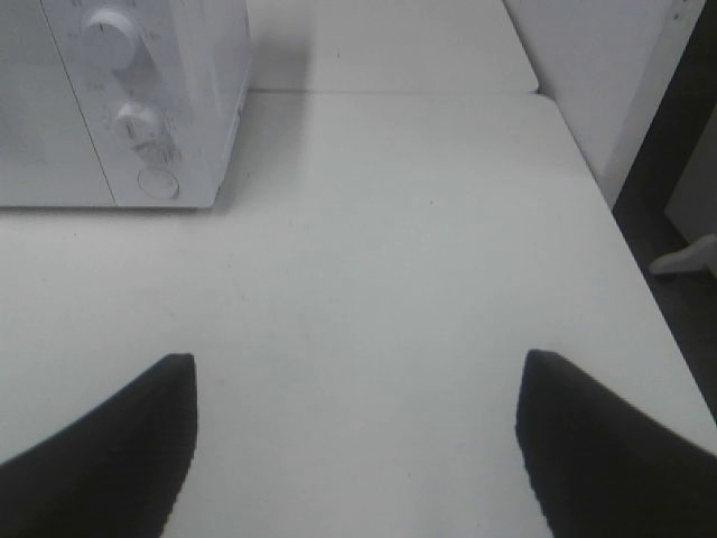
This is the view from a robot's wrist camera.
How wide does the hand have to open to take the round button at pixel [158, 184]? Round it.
0.03 meters
